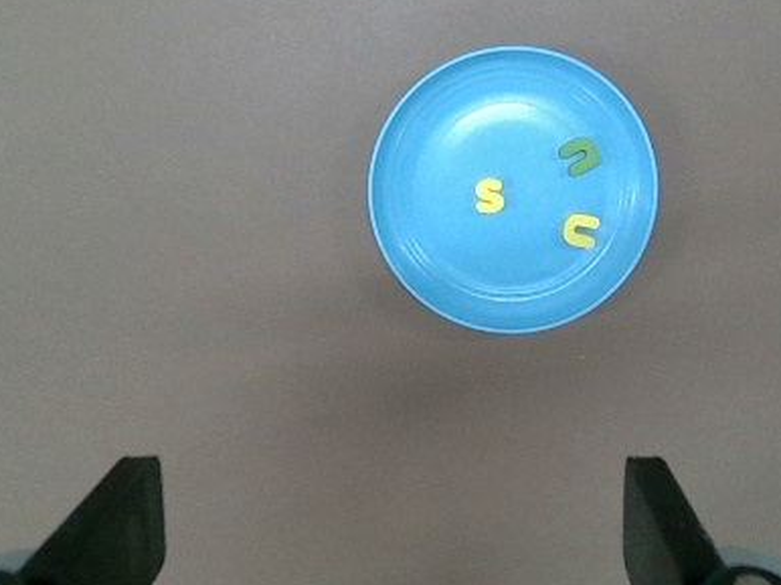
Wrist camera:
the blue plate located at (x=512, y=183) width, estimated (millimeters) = 196
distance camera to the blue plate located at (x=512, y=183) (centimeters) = 55.1
